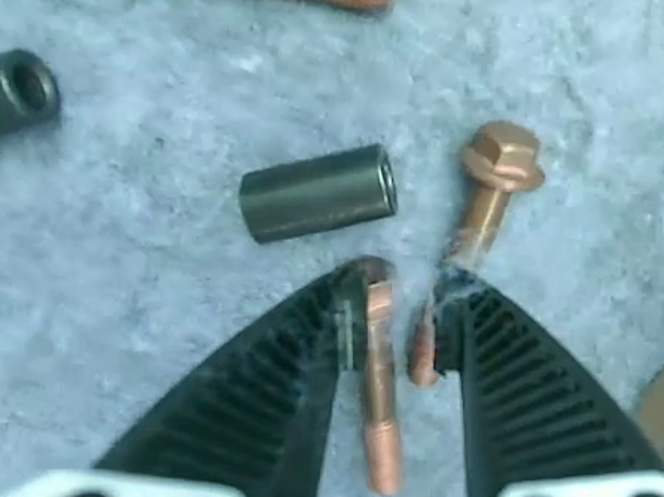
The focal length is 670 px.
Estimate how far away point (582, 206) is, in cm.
16.7
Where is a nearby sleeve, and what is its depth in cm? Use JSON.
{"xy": [319, 191], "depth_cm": 15.3}
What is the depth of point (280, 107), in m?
0.161
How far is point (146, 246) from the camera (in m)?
0.175
